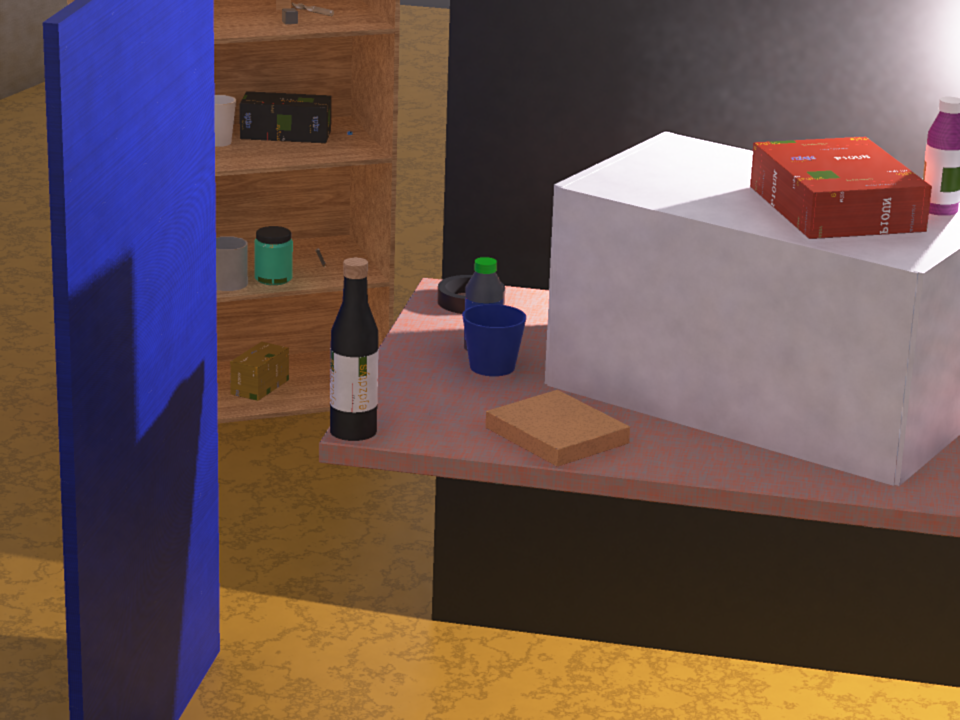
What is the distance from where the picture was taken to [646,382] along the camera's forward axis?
3.097m

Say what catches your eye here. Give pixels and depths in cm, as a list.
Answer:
- box (557, 427): 300.6 cm

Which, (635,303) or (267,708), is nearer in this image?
(635,303)

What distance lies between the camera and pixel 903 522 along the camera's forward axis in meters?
2.885

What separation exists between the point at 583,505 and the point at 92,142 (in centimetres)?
119.4

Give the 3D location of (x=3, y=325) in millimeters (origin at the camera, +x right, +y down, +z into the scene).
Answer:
(-1030, -75, 5130)

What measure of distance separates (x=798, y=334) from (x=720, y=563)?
97.5 centimetres

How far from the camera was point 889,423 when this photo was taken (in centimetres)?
291.4

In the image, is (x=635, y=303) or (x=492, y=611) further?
(x=492, y=611)

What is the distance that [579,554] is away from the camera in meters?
3.895

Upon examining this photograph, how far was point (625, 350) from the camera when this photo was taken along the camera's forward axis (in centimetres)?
310.0

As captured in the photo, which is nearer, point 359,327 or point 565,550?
point 359,327

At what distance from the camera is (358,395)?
298.1 cm

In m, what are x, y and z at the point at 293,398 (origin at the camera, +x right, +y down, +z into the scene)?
(-0.378, 0.078, 4.802)

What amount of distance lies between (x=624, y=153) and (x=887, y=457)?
1.904ft

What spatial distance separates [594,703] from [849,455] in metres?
0.956

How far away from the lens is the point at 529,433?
117.57 inches

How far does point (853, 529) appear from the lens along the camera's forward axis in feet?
12.411
